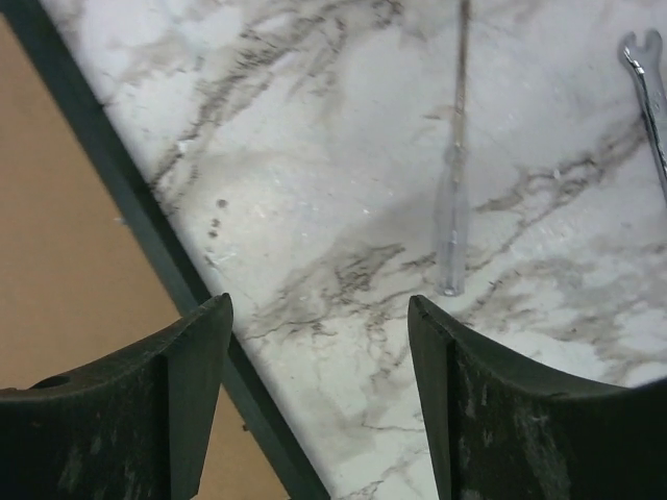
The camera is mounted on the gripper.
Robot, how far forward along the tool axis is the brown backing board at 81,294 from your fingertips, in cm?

6.3 cm.

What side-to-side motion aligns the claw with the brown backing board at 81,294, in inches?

Left 6.1 in.

